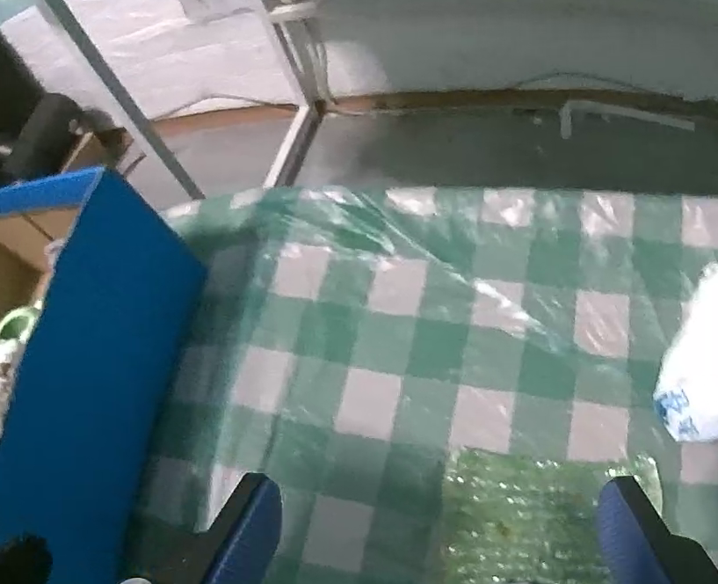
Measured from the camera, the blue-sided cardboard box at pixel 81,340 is 24.9 centimetres away.
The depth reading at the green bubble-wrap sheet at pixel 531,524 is 21.7 centimetres.
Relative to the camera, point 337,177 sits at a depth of 89.0 centimetres.
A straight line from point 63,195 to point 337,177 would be 62.8 centimetres long.
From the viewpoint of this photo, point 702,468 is 21.7 centimetres away.
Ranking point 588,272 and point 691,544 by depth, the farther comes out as point 588,272.
